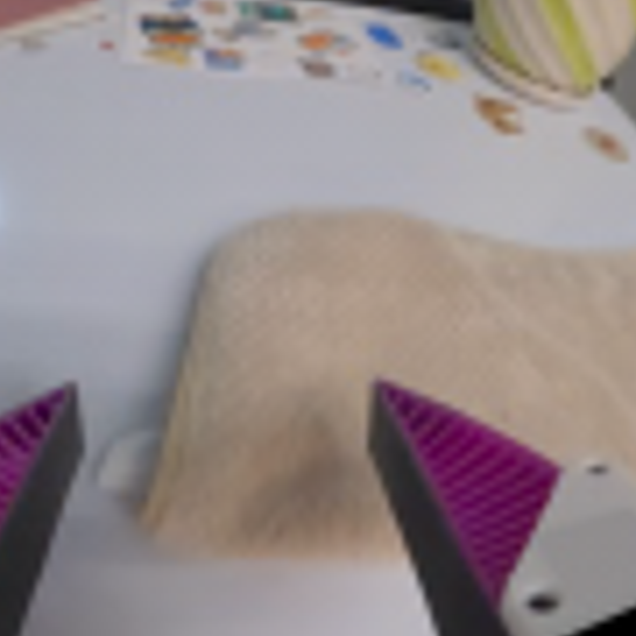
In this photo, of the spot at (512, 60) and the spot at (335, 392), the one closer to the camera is the spot at (335, 392).
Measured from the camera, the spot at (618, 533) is 0.09 meters away.
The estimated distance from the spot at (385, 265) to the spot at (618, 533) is 0.22 meters.
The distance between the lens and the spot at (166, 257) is 0.30 meters.
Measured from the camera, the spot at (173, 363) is 0.26 meters away.
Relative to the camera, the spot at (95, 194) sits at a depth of 0.32 meters.
